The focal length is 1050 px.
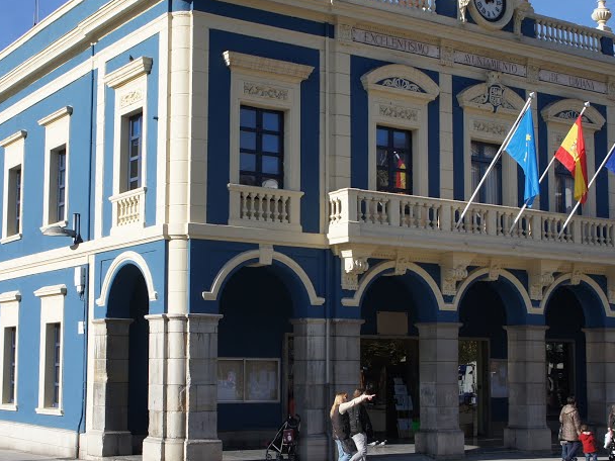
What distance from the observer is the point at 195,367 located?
21.4 m

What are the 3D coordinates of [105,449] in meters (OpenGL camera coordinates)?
(-4.51, -4.89, -23.42)

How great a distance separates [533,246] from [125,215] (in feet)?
32.4

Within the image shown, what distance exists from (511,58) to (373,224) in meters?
7.33

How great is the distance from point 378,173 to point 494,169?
3951 millimetres

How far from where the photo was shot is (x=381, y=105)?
24.9m

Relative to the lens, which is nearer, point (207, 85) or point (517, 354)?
point (207, 85)

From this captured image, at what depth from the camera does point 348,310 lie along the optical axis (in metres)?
23.4

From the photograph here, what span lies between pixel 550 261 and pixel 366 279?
5.32 metres

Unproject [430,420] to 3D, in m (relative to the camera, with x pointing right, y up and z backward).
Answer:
(2.85, -4.40, -24.43)

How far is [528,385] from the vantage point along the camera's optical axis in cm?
2602

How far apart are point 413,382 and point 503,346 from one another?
3158 mm

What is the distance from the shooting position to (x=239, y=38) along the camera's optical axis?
2294 cm

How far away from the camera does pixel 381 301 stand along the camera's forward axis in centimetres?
2802

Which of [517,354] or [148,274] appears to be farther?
[517,354]

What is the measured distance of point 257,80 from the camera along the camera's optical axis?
75.9 feet

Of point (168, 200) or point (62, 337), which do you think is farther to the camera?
point (62, 337)

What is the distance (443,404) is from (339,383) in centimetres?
293

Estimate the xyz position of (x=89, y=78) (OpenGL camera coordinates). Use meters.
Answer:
(-5.33, 3.72, -25.70)

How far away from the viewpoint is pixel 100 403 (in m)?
23.7

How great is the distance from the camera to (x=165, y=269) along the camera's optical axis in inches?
856
